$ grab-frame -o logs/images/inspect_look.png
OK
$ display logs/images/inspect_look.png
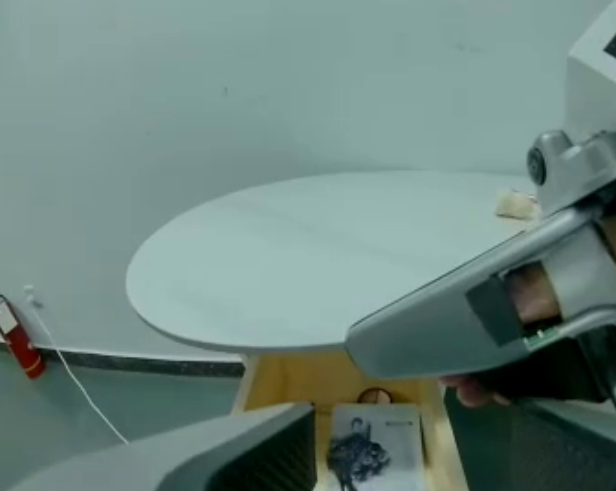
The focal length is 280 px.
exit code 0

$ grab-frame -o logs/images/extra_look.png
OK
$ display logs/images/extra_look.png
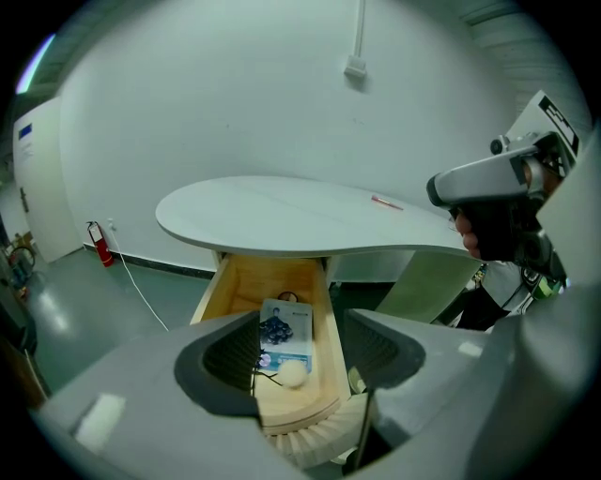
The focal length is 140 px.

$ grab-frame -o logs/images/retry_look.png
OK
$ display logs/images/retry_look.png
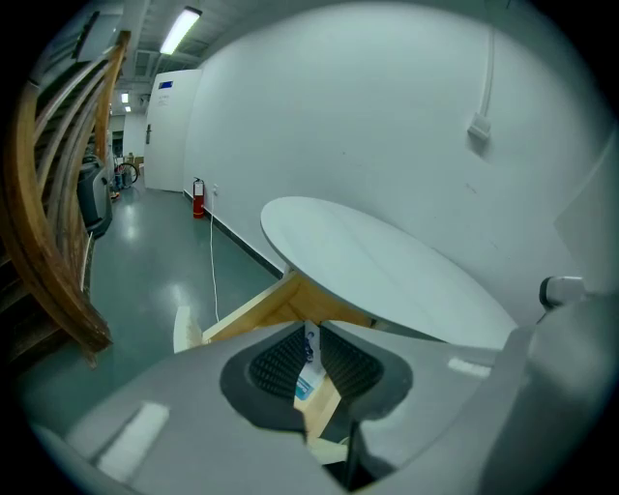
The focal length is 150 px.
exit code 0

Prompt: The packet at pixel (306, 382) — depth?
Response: 232 mm

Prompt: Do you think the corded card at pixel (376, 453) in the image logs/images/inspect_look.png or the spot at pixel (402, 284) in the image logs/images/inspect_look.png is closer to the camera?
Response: The spot at pixel (402, 284) in the image logs/images/inspect_look.png

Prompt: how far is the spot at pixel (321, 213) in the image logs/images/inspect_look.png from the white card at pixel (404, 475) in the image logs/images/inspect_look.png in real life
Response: 354 mm

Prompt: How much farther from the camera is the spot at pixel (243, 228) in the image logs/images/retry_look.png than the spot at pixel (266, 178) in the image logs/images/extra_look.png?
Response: 685 mm

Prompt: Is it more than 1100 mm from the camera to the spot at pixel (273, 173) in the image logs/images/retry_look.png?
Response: No

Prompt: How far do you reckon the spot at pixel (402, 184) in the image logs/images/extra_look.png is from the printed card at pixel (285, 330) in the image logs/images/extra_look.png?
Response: 884 mm

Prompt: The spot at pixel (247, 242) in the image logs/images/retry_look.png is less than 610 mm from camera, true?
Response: No

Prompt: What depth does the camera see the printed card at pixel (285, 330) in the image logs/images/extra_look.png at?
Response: 259 mm

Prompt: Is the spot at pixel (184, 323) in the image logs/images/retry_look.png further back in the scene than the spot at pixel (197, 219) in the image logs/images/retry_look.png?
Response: No

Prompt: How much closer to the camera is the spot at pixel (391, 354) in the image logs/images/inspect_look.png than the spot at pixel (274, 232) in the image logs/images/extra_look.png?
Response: 49 mm

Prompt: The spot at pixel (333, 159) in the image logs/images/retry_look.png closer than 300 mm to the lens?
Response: No

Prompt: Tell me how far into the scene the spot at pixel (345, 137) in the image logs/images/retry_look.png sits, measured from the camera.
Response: 590 mm

